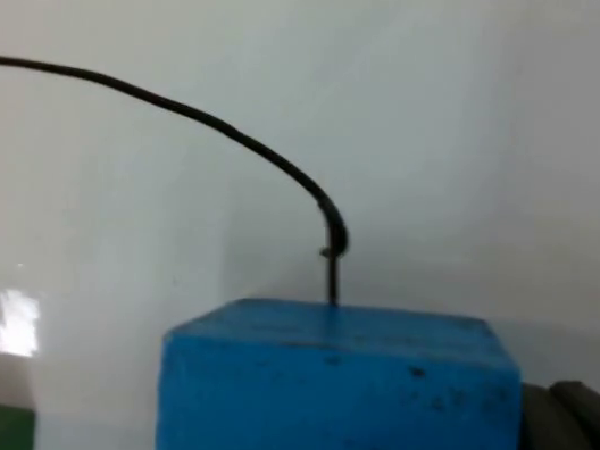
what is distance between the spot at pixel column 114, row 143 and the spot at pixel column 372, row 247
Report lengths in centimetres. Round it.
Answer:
About 6 cm.
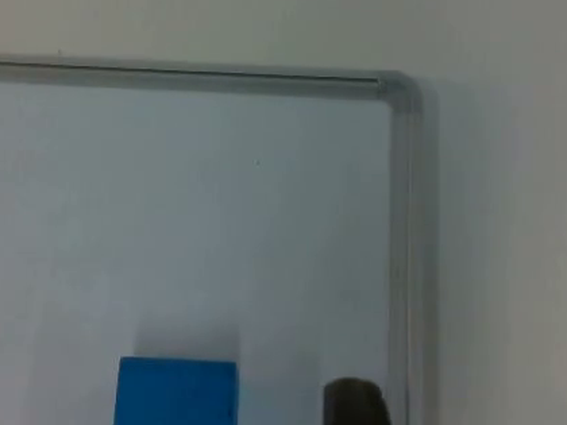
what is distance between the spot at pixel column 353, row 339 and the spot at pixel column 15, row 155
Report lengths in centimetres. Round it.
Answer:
About 20 cm.
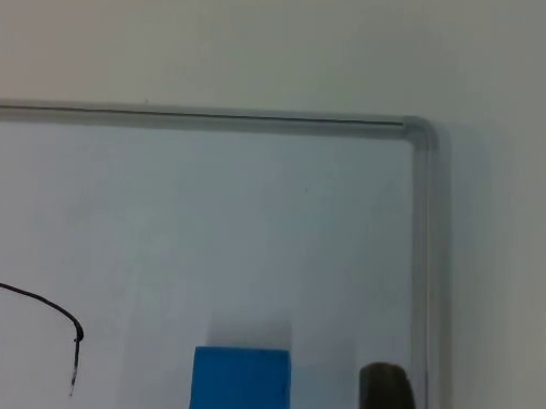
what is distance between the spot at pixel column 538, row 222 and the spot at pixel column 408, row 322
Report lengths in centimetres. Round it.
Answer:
About 11 cm.
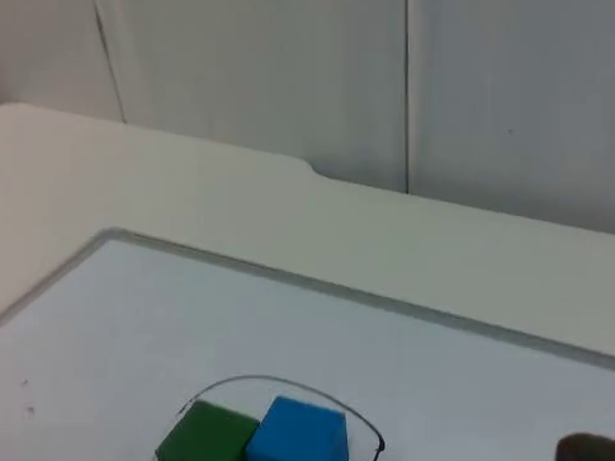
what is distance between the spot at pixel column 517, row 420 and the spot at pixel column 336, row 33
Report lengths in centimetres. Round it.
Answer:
About 44 cm.
